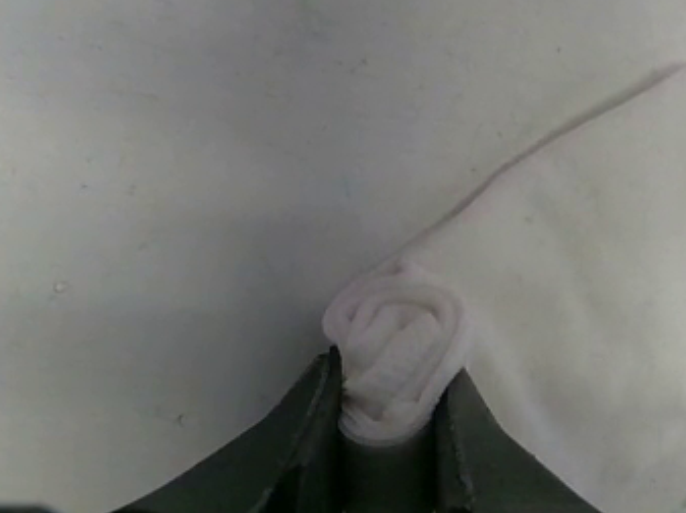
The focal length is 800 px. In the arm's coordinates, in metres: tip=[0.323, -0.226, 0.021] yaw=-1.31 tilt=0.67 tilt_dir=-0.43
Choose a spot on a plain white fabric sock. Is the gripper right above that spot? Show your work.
Plain white fabric sock: at (666, 271)
Spot straight below the gripper: (369, 349)
Error right in the picture ≈ 0.073 m
Error up in the picture ≈ 0.006 m
Picture right, in the arm's axes = (cos(yaw), sin(yaw)) = (cos(-1.31), sin(-1.31)) = (0.258, -0.966)
Picture up, in the arm's axes = (-sin(yaw), cos(yaw)) = (0.966, 0.258)
Move = error right * picture right + error up * picture up = 0.073 * (0.258, -0.966) + 0.006 * (0.966, 0.258) = (0.025, -0.069) m
Goal = tip + move = (0.323, -0.226) + (0.025, -0.069) = (0.348, -0.295) m
Length of the move = sqrt(0.025^2 + (-0.069)^2) = 0.073 m
Lined up (within 0.02 m)? 0.073 >= 0.02, so no
